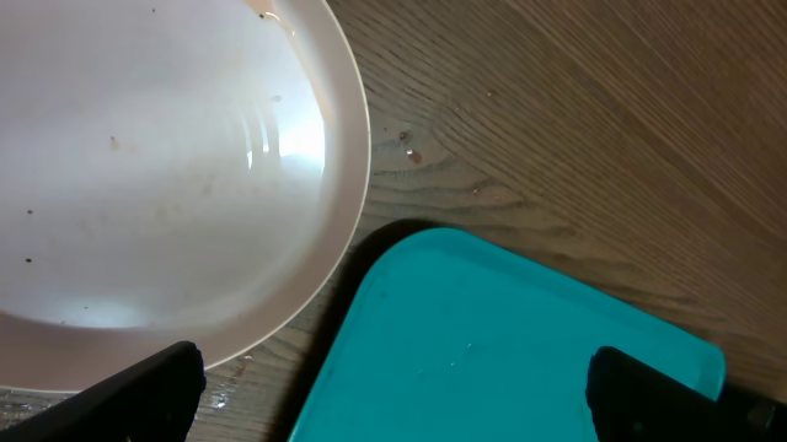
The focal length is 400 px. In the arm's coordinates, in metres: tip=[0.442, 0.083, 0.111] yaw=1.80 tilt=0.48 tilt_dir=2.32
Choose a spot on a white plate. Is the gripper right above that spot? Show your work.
White plate: at (185, 118)
Spot straight below the gripper: (299, 244)
Gap right in the picture ≈ -0.045 m
Gap up in the picture ≈ 0.060 m
Picture right, in the arm's axes = (cos(yaw), sin(yaw)) = (cos(1.80), sin(1.80)) = (-0.227, 0.974)
Picture up, in the arm's axes = (-sin(yaw), cos(yaw)) = (-0.974, -0.227)
Move = gap right * picture right + gap up * picture up = -0.045 * (-0.227, 0.974) + 0.060 * (-0.974, -0.227) = (-0.048, -0.057) m
Target = tip + move = (0.442, 0.083) + (-0.048, -0.057) = (0.394, 0.026) m
Distance to move = sqrt((-0.048)^2 + (-0.057)^2) = 0.075 m
Lined up (within 0.02 m)? 0.075 >= 0.02, so no
